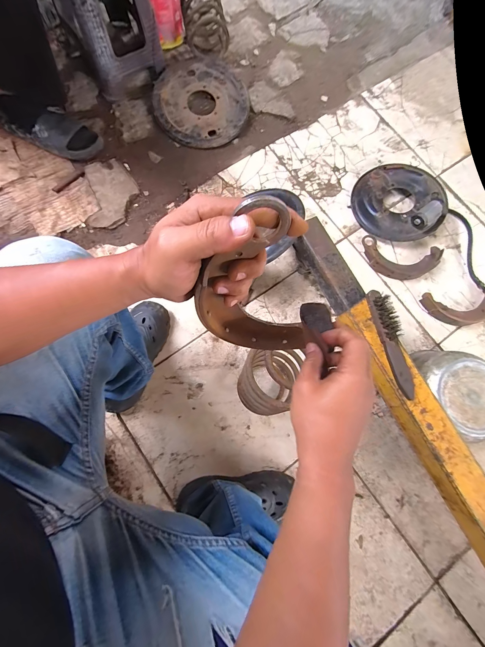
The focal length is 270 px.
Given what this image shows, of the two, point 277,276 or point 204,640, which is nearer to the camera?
point 204,640

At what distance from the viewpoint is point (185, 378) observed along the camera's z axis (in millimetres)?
706

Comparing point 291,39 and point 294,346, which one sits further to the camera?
point 291,39

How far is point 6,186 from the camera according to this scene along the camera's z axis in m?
0.764

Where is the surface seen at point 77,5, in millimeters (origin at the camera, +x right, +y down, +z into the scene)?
(-406, -785, 668)

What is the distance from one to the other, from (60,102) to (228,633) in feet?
3.826

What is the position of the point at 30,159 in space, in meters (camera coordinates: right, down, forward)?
(-0.622, -0.482, 0.796)

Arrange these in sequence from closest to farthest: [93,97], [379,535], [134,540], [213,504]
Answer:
1. [134,540]
2. [213,504]
3. [379,535]
4. [93,97]

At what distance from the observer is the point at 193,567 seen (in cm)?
29.1

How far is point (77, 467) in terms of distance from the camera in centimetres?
33.6

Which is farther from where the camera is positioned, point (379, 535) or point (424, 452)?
point (379, 535)

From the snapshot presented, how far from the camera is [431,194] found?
2.586 feet

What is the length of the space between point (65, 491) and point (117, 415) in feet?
1.246

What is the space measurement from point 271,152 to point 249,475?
0.950 meters

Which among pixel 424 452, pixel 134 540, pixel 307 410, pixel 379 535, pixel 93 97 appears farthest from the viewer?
pixel 93 97

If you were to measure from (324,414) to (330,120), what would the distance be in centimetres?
104.1

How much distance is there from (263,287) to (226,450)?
0.441m

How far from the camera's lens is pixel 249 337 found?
33.1 cm

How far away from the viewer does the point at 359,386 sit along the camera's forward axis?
0.765 ft

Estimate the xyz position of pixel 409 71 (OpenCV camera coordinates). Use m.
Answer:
(0.588, -0.888, 0.955)

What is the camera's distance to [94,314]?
242mm

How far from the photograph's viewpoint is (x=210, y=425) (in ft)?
2.247

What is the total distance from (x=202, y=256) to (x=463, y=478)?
671 millimetres
